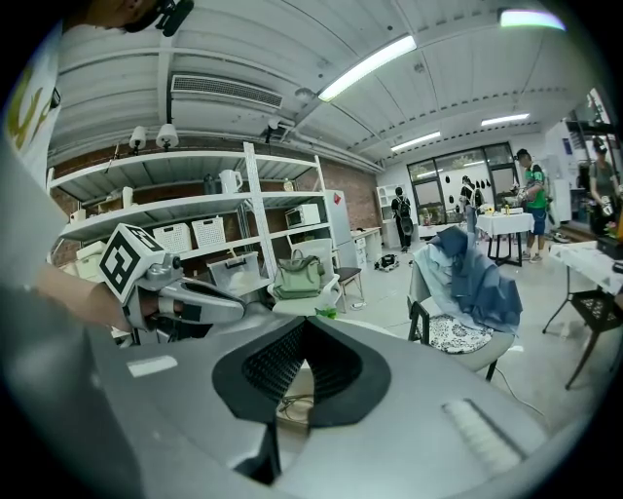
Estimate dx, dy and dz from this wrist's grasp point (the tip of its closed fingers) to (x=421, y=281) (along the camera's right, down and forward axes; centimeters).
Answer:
(56.4, 12.5, 51.8)

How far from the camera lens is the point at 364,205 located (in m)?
3.75

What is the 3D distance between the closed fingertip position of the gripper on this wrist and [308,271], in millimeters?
1166

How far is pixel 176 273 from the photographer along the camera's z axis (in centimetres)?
16.3

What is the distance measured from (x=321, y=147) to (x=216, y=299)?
3.05m

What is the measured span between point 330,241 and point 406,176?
4225mm

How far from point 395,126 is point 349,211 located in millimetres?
2146

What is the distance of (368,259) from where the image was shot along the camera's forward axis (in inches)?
115.04

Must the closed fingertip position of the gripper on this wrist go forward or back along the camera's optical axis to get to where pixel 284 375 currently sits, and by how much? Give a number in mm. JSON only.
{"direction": "back", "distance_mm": 35}

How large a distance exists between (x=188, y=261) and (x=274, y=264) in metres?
0.96

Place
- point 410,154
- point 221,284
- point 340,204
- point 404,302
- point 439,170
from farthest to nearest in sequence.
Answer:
point 410,154 → point 439,170 → point 340,204 → point 404,302 → point 221,284

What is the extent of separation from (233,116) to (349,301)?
8.813 feet

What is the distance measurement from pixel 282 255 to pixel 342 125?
8.560 ft

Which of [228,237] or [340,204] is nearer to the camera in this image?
[228,237]

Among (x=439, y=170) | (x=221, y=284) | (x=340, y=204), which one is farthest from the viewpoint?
(x=439, y=170)

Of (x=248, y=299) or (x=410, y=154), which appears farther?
(x=410, y=154)

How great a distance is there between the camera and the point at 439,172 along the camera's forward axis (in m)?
3.10

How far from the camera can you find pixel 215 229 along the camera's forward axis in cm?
105.8

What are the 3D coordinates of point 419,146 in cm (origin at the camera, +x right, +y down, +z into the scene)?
(306.0, -279.5, 312.9)

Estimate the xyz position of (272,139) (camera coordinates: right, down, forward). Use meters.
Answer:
(-0.602, -1.653, 1.974)

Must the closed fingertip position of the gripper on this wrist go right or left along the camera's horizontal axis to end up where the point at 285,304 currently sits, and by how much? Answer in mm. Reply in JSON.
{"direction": "left", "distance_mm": 194}

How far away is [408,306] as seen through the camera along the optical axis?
1.861ft

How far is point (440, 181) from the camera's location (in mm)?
3160

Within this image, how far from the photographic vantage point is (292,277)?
1.28m

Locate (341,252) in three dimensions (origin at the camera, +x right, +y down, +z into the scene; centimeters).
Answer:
(43.6, 10.3, 207.1)

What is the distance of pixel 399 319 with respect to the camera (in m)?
1.18
